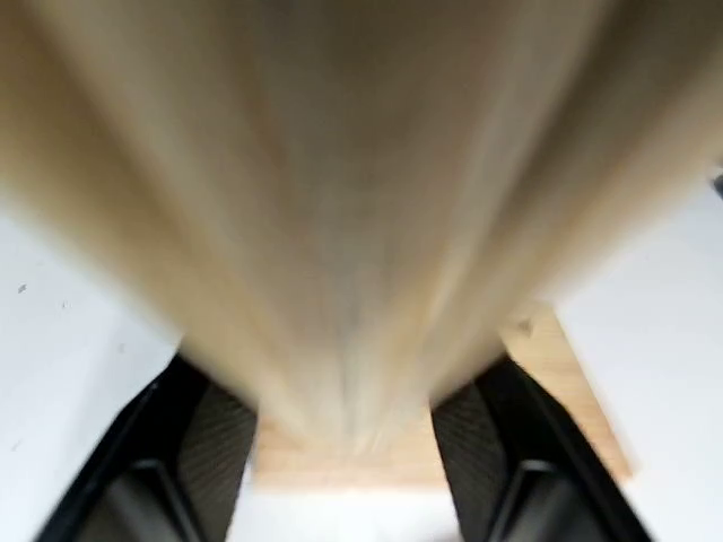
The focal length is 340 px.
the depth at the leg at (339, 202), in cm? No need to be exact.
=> 7 cm
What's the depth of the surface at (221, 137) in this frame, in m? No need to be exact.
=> 0.07 m
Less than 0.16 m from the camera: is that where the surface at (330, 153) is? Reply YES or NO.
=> YES
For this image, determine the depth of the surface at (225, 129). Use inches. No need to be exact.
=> 3 in
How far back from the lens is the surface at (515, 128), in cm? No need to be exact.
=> 7 cm
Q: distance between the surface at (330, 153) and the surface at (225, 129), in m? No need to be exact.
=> 0.02 m
